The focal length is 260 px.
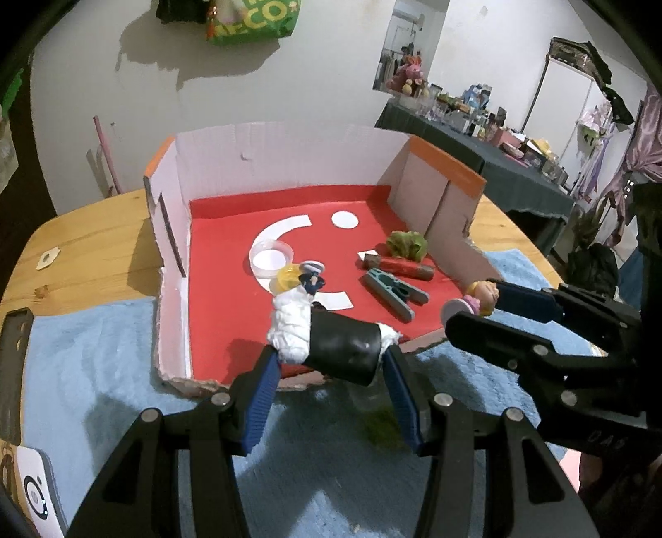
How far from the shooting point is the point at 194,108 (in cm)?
76.5

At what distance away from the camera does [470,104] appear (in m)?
0.910

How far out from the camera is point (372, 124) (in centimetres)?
109.6

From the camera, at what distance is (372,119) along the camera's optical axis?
1.073m

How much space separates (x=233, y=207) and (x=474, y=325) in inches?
10.42

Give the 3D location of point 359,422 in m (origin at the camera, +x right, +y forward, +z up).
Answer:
(0.019, 0.157, -0.094)

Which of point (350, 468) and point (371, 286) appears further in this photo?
point (371, 286)

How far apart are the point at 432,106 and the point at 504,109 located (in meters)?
0.797

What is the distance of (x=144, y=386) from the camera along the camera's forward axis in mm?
138

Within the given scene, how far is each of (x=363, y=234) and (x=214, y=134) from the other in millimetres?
199

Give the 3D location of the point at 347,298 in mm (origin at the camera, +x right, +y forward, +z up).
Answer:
(14, 222, -10)

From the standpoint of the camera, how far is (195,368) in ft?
0.504

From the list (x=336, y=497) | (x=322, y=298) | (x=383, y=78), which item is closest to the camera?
(x=336, y=497)

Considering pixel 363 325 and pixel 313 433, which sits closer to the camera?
pixel 363 325

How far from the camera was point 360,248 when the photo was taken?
0.891ft

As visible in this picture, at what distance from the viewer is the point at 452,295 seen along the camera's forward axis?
23.6 centimetres

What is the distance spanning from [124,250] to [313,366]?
27.0cm

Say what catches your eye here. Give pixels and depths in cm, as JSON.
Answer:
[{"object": "cardboard box", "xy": [289, 153], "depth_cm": 24.9}]
